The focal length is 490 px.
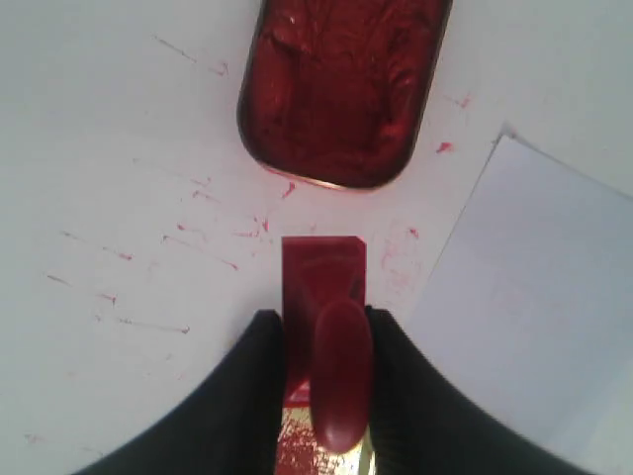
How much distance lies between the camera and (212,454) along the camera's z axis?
63mm

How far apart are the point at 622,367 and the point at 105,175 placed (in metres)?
0.27

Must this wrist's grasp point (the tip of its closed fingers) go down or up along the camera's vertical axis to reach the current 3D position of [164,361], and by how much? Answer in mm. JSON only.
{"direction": "down", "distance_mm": 42}

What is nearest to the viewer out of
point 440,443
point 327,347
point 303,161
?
point 440,443

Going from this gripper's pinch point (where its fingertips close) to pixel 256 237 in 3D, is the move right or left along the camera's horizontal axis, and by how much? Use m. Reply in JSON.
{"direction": "left", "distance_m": 0.031}

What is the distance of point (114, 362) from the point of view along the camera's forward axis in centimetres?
24.8

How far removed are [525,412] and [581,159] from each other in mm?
128

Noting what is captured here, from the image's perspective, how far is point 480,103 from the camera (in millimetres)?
246

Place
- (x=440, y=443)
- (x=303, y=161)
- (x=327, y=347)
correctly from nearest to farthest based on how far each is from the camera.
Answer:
(x=440, y=443) < (x=327, y=347) < (x=303, y=161)

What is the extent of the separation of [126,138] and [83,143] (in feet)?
0.07

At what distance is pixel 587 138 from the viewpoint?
0.24m

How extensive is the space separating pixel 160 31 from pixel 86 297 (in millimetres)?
139

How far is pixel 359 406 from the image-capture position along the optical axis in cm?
9.2

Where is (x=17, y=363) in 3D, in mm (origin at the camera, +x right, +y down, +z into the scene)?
(-151, 75, 250)

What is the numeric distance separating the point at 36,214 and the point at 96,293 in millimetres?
50

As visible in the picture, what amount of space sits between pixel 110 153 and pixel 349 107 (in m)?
0.12

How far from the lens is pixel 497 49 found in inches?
9.67

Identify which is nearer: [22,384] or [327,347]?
[327,347]

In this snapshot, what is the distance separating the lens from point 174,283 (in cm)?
24.7

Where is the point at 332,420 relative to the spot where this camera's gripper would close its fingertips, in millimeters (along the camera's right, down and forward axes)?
(2, 6, -28)

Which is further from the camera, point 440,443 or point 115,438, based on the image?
point 115,438

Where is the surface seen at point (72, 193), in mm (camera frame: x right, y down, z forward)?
(-123, -11, 248)

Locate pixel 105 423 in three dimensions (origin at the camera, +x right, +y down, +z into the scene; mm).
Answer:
(-106, 105, 249)

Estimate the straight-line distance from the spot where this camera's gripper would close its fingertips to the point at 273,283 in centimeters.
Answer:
12.9

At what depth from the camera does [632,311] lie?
0.794 feet

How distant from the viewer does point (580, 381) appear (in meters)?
0.24

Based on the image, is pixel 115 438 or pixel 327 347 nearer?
pixel 327 347
